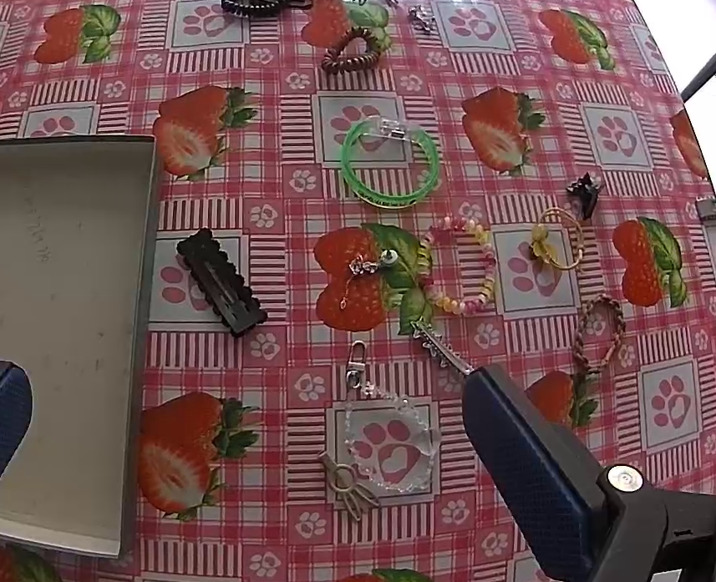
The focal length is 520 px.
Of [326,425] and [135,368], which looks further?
[326,425]

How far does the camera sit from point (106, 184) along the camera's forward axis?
0.349 metres

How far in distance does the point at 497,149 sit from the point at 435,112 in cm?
6.1

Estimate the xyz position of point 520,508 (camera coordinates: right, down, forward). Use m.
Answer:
(0.036, 0.045, 0.098)

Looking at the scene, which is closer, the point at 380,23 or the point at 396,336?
the point at 396,336

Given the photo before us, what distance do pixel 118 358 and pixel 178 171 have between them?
14.9cm

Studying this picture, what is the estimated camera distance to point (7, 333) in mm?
309

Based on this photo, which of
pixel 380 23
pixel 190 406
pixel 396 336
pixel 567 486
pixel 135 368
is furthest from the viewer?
pixel 380 23

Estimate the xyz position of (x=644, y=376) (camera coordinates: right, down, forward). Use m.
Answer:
(0.242, 0.077, 0.380)

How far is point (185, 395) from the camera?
327 millimetres

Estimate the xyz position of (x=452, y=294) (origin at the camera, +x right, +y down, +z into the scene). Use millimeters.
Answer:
(69, 4, 373)

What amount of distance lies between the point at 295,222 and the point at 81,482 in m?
0.239

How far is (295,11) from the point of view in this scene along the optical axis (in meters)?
0.423

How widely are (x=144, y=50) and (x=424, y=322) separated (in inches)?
12.99

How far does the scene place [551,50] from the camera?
17.94 inches

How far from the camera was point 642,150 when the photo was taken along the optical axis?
43.9 centimetres

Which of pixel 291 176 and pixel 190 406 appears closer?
pixel 190 406

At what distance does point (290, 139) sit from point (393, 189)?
0.090 meters

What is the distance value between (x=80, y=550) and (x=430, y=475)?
0.749ft

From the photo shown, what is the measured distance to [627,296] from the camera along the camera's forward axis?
1.294ft

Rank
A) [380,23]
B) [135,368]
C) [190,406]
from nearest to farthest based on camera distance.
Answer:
1. [135,368]
2. [190,406]
3. [380,23]

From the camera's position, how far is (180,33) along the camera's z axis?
40.0 cm

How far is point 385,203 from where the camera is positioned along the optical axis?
37.6 cm
